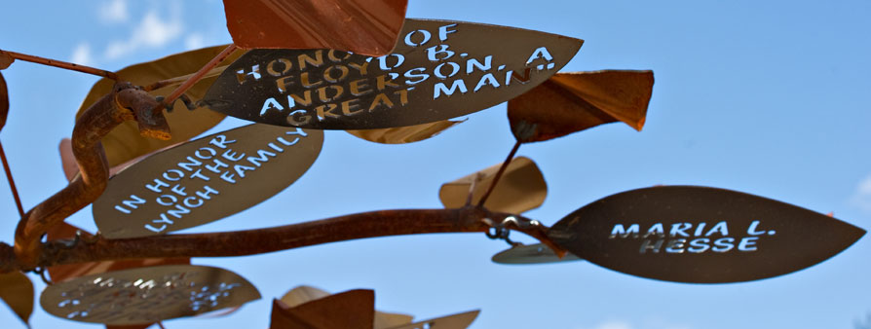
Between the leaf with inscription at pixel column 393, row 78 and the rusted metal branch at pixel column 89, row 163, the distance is 0.171m.
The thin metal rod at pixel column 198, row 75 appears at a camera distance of 0.580m.
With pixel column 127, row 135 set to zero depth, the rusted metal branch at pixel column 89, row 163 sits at -0.133m.
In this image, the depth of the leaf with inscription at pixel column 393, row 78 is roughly 0.595m.
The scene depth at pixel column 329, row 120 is 0.606m.
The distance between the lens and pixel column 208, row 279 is 0.870m.
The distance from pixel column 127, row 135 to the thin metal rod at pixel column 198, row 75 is 0.240m.
